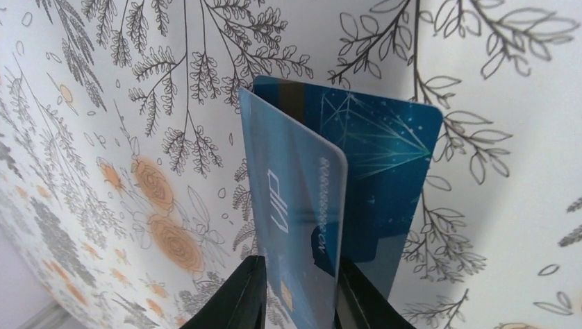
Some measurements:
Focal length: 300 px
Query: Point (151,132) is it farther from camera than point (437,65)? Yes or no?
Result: yes
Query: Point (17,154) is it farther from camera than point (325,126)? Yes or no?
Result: yes
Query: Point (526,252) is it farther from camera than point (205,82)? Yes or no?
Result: no
